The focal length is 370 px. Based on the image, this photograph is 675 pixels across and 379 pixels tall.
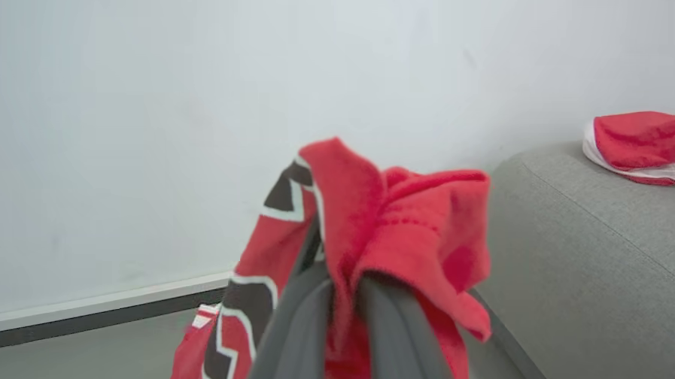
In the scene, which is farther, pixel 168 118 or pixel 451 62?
pixel 451 62

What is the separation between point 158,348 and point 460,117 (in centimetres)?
65.4

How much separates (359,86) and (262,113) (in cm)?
15.2

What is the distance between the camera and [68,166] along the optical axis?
47.4 cm

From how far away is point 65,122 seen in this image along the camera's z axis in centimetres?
44.4

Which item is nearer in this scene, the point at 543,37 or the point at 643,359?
the point at 643,359

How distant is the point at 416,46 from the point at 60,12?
45.2 centimetres

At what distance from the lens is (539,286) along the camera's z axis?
0.501 meters

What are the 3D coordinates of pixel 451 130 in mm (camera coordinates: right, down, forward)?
(207, -108, 668)

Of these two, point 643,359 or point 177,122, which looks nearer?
point 643,359

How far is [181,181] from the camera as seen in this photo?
54.0 centimetres

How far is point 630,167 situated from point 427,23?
13.39 inches

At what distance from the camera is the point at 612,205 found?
455 millimetres

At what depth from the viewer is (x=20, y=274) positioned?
0.532 m

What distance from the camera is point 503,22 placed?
581 millimetres

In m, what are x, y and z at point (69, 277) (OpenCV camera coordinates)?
(-0.417, 0.137, 0.562)

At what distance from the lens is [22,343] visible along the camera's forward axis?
23.04 inches
